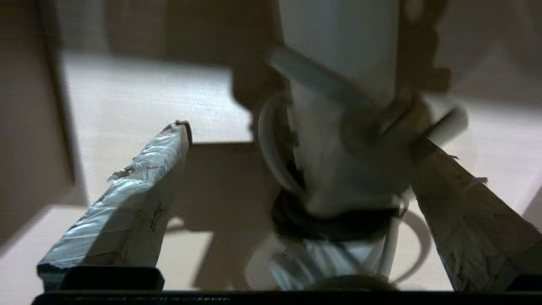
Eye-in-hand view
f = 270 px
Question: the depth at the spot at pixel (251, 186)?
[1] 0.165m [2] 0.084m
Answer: 1

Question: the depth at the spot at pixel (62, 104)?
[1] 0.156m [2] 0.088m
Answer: 1

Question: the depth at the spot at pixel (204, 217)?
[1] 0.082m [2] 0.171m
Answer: 2

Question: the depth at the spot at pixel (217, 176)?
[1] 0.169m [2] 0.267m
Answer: 1

